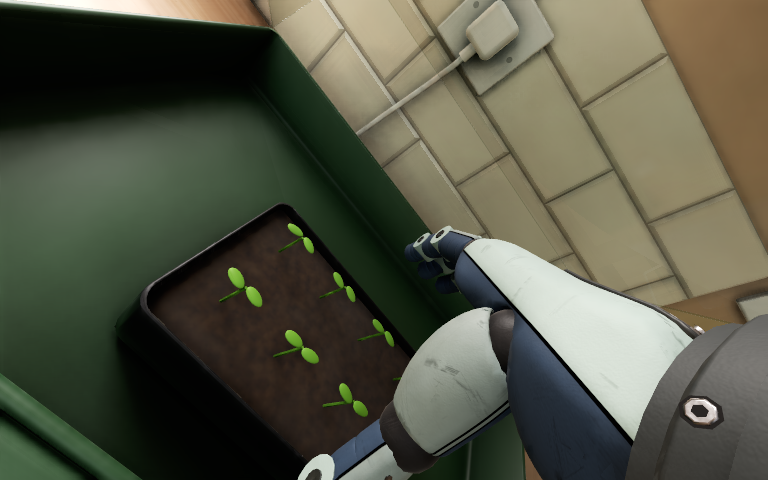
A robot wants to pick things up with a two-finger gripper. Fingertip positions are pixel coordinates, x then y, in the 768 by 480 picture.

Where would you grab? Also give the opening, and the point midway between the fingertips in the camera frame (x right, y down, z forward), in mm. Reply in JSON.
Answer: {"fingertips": [[254, 334], [308, 374]], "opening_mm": 37, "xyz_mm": [-53, 60, 165]}

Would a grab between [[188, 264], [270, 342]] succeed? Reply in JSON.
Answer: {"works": false, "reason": "blocked"}

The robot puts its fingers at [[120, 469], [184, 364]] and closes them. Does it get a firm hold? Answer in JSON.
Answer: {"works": false, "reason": "misses"}

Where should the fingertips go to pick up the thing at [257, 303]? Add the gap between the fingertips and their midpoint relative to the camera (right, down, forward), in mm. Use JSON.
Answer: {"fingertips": [[206, 320], [248, 284]], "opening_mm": 29, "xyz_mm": [-77, 30, 157]}

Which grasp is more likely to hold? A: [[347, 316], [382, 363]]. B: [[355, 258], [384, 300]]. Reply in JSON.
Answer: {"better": "A", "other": "misses"}

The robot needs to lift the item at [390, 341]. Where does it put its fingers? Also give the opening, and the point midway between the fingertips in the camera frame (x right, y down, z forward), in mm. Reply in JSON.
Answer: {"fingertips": [[344, 315], [385, 364]], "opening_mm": 45, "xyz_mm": [-13, 68, 214]}

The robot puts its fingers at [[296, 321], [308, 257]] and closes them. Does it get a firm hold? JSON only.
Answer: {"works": false, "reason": "slips"}

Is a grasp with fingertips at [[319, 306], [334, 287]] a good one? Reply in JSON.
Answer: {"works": true}

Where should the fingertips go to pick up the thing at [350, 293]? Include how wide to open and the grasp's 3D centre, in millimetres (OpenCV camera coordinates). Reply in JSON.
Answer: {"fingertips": [[323, 329], [328, 266]], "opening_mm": 46, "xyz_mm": [-38, 36, 205]}

